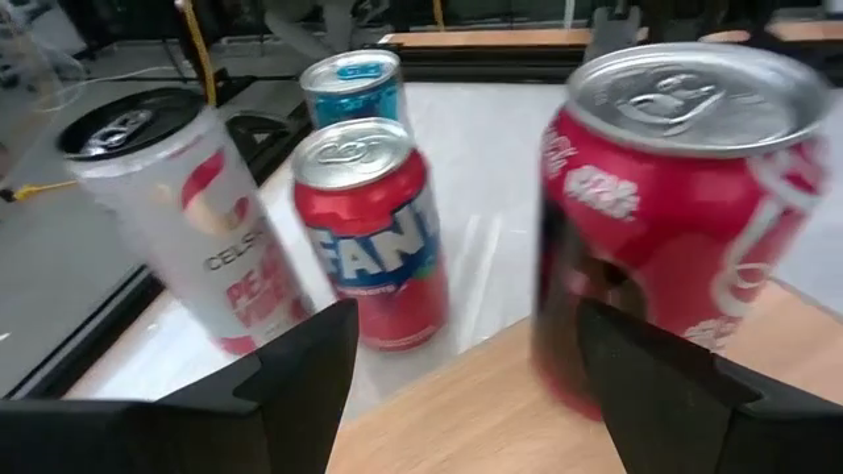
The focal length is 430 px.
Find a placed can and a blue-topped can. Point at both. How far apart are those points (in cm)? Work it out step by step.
Placed can: pixel (361, 191), depth ≈ 17.3 cm
Blue-topped can: pixel (352, 84), depth ≈ 21.5 cm
Difference in the image plane ≈ 6.0 cm
Depth difference = 21.5 − 17.3 = 4.2 cm
Total distance = √(difference in the image plane² + depth difference²) = √(6.0² + 4.2²) = 7.3 cm
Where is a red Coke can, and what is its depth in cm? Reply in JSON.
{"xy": [686, 173], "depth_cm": 9.6}
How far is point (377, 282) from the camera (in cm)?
20.2
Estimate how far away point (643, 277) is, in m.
0.112
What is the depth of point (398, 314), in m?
0.221
